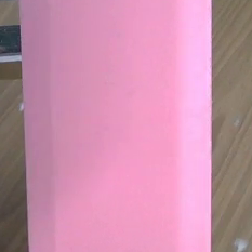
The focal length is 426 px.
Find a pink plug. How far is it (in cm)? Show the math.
Location: (117, 167)
Opposite edges: (26, 176), (210, 176)
Apparent size = 210 - 26 = 184 px
Real size: about 3.0 cm
Distance from the camera = focal length * real size / apparent size = 426 * 3.0 / 184 = 6.9 cm
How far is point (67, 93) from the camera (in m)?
0.066
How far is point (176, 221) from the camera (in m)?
0.068
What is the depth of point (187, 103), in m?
0.067
